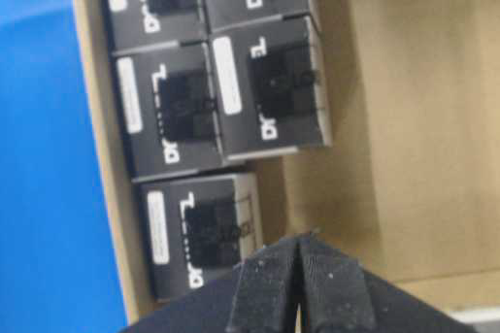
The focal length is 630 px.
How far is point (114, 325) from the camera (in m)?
0.384
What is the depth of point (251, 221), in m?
0.330
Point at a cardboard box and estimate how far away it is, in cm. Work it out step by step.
Pixel: (225, 14)
Edge pixels: (208, 16), (317, 16)
Apparent size = 317 - 208 = 109 px
Actual size ~ 5.2 cm
Distance = focal length * actual size / apparent size = 630 * 5.2 / 109 = 30.1 cm
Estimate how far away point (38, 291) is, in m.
0.389
